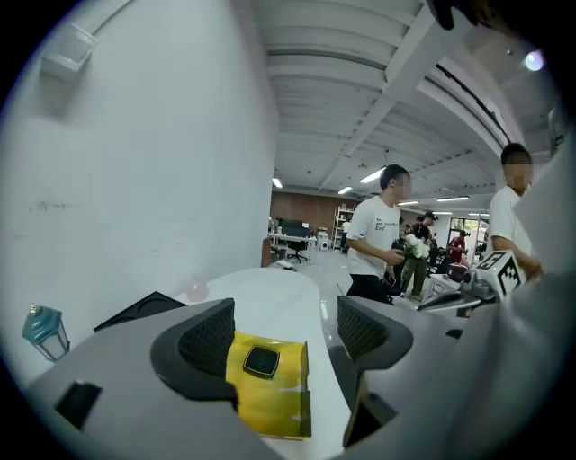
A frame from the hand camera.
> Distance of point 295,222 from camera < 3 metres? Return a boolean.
false
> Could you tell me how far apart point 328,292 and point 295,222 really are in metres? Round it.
2.3 metres
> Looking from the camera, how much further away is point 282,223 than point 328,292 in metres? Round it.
1.7 metres
